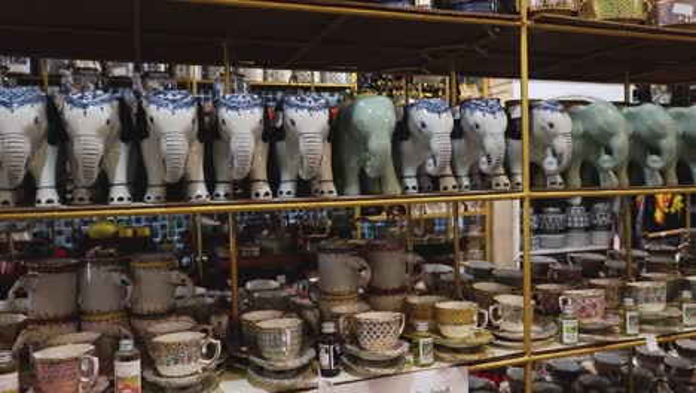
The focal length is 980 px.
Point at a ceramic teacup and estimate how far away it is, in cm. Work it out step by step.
Pixel: (182, 353)
Endpoints: (150, 356), (220, 349)
Size in pixels = √((220 - 150)² + (356 - 349)²) = 70 px
True size ≈ 10.8 cm
Depth = focal length · true size / size in pixels = 980 · 10.8 / 70 = 151.2 cm
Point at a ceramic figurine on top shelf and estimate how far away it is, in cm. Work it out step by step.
Pixel: (173, 143)
Endpoints: (165, 90), (188, 200)
Size in pixels = √((188 - 165)² + (200 - 90)²) = 112 px
True size ≈ 17.1 cm
Depth = focal length · true size / size in pixels = 980 · 17.1 / 112 = 149.6 cm
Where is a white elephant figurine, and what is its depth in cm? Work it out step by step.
Pixel: (98, 143)
Endpoints: (91, 90), (109, 203)
Size in pixels = √((109 - 91)² + (203 - 90)²) = 114 px
True size ≈ 17.0 cm
Depth = focal length · true size / size in pixels = 980 · 17.0 / 114 = 146.1 cm
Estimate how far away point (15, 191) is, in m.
1.455
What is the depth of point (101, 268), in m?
1.581
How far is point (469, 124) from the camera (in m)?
1.711
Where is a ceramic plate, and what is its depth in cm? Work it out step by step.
Pixel: (284, 363)
Endpoints: (249, 360), (316, 355)
Size in pixels = √((316 - 249)² + (360 - 355)²) = 67 px
True size ≈ 10.9 cm
Depth = focal length · true size / size in pixels = 980 · 10.9 / 67 = 159.4 cm
